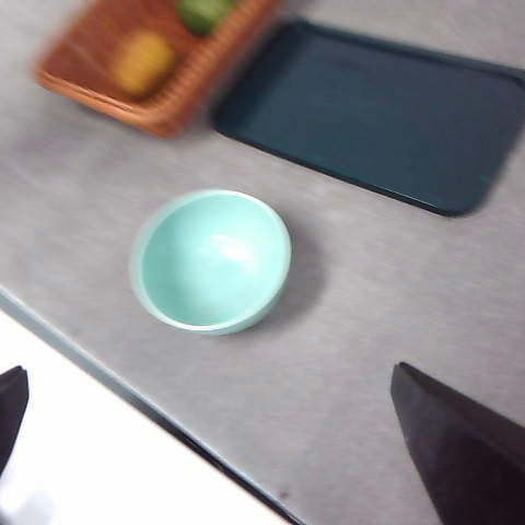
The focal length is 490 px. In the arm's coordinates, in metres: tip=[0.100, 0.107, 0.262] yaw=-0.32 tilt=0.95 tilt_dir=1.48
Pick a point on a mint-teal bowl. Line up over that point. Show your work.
Mint-teal bowl: at (212, 256)
Spot straight below the gripper: (320, 492)
Gap right in the image ≈ -0.071 m
Gap up in the image ≈ 0.184 m
Image right, in the arm's axes = (cos(yaw), sin(yaw)) = (cos(-0.32), sin(-0.32)) = (0.949, -0.315)
Image up, in the arm's axes = (-sin(yaw), cos(yaw)) = (0.315, 0.949)
Move = gap right × image right + gap up × image up = -0.071 × (0.949, -0.315) + 0.184 × (0.315, 0.949) = (-0.009, 0.197) m
Target = tip + move = (0.100, 0.107) + (-0.009, 0.197) = (0.091, 0.304) m
Length of the move = √((-0.009)² + 0.197²) = 0.197 m
Lined up already (within 0.02 m)? 0.197 ≥ 0.02, so no
